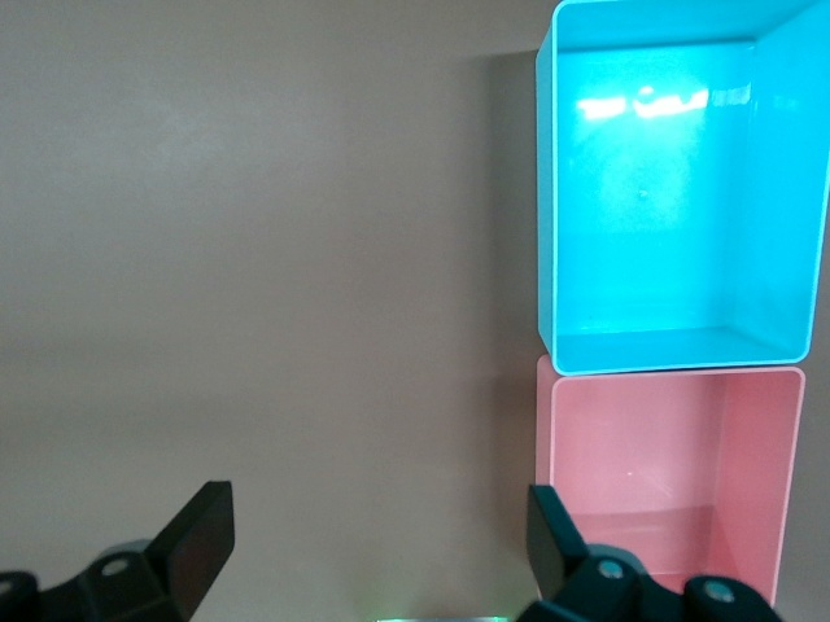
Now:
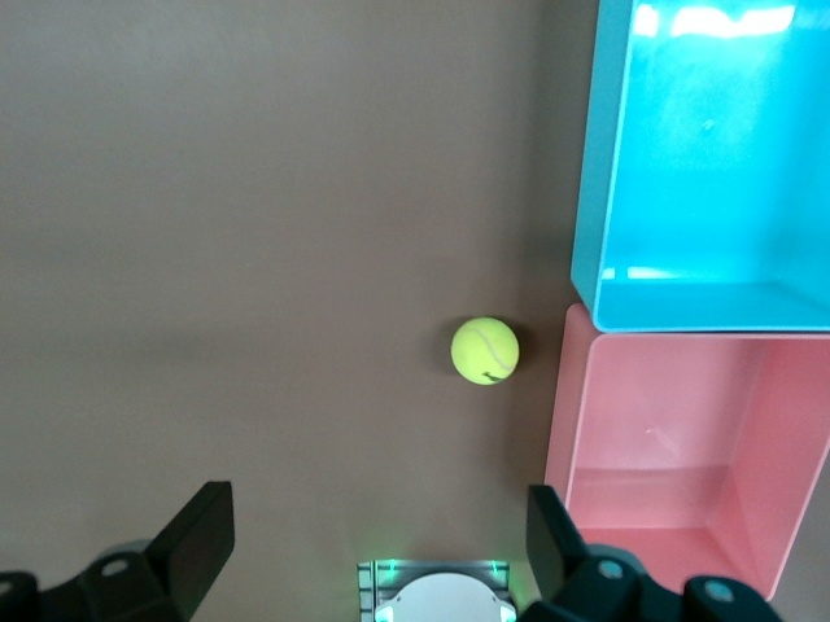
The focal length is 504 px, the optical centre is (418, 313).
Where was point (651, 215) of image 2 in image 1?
[604, 272]
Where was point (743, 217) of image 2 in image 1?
[687, 269]
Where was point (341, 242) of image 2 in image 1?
[331, 311]
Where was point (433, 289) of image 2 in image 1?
[415, 349]
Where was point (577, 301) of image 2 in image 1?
[544, 353]
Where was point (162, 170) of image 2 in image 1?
[175, 256]
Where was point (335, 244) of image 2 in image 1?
[325, 312]
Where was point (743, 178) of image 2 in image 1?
[681, 235]
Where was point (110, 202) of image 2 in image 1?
[131, 286]
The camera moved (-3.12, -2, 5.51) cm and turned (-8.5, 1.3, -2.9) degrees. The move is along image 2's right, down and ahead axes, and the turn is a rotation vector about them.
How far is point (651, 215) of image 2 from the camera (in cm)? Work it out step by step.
In image 1: (604, 272)
Lens distortion: small
Corrected for the turn = (604, 272) rotated by (8.5, -1.3, 2.9) degrees = (599, 205)
Parallax in x = 599 - 651 = -52 px
Pixels from centre = 599 - 418 = 181 px
Depth = (focal length * move right - pixels from centre * move ahead) / parallax = (504 * (-3.12) - 181 * 5.51) / (-52) = (-1572.48 - 997.31) / (-52) = -2569.79 / (-52) = 49.4 cm
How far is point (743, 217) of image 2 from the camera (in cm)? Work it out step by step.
In image 1: (687, 269)
Lens distortion: small
Corrected for the turn = (687, 269) rotated by (8.5, -1.3, 2.9) degrees = (682, 207)
Parallax in x = 682 - 743 = -61 px
Pixels from centre = 682 - 418 = 264 px
Depth = (focal length * move right - pixels from centre * move ahead) / parallax = (504 * (-3.12) - 264 * 5.51) / (-61) = (-1572.48 - 1454.64) / (-61) = -3027.12 / (-61) = 49.6 cm
